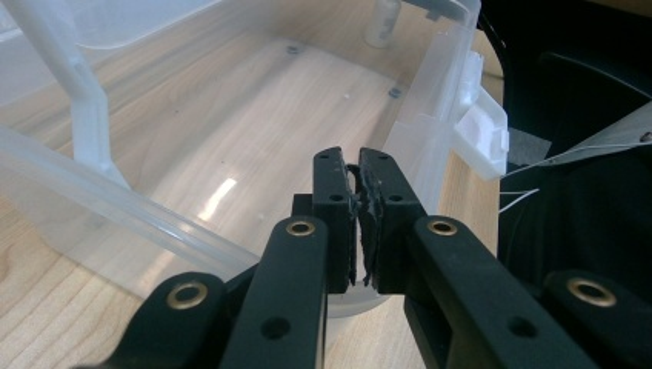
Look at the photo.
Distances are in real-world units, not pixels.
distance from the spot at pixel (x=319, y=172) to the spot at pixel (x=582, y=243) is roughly 10 in
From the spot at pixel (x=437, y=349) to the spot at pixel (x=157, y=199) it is 8 in.
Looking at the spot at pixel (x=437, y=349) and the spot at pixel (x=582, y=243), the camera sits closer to the spot at pixel (x=437, y=349).
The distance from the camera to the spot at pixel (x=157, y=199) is 8 in.
